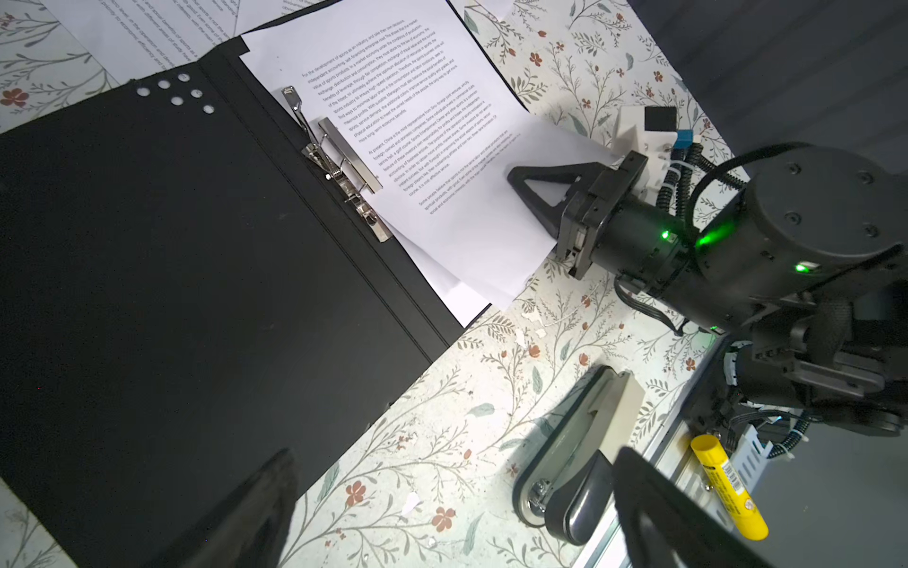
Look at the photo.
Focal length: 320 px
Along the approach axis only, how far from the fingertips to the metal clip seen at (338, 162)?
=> 23.7 cm
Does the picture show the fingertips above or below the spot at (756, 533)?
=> above
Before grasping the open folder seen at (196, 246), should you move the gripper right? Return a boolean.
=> false
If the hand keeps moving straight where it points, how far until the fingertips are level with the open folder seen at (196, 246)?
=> 16.5 cm
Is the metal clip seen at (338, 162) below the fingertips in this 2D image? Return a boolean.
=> false
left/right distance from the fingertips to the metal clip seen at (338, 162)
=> 9.9 cm to the left
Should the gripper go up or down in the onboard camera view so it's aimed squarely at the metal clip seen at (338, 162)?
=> up
